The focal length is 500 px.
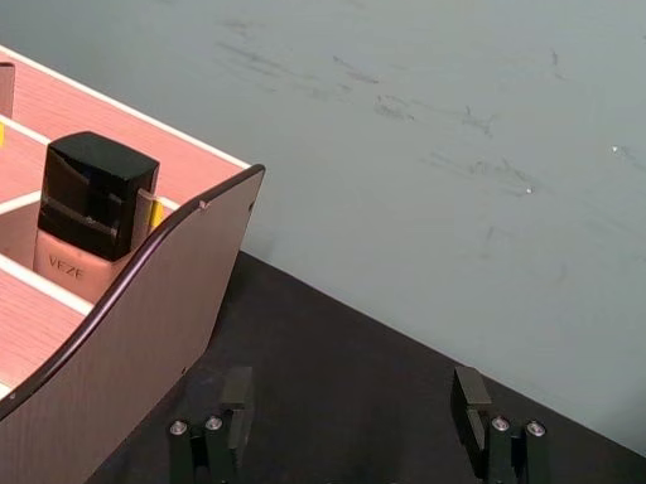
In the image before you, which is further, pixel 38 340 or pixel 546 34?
pixel 546 34

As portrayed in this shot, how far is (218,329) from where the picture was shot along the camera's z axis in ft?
1.16

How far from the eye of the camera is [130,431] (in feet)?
0.86

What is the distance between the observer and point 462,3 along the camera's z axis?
1.104 feet

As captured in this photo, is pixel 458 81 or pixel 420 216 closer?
pixel 458 81

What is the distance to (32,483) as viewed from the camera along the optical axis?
18.7cm

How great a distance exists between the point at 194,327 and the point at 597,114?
30.0 centimetres

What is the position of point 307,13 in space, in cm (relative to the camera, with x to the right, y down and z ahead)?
(-1.2, -17.5, 37.2)

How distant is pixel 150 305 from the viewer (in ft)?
0.70

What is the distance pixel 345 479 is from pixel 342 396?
2.47 inches

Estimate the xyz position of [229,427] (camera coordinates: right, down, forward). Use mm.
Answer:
(-26, 52, 140)

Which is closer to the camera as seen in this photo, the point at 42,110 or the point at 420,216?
the point at 42,110

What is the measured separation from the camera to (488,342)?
425mm

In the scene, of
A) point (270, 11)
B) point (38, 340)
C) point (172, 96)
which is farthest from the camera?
point (172, 96)

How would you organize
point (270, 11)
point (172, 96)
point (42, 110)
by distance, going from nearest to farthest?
point (42, 110)
point (270, 11)
point (172, 96)

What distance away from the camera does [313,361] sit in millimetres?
360

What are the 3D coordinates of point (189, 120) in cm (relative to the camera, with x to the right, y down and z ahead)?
(-11.7, -10.8, 43.7)

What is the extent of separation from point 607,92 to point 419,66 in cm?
12.9

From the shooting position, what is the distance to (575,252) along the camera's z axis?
37.5cm

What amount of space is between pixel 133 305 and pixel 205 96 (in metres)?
0.28

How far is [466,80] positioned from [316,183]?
0.14 m

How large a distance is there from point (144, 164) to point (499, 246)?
28.5 centimetres

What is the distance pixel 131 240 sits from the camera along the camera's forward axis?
21.8 cm
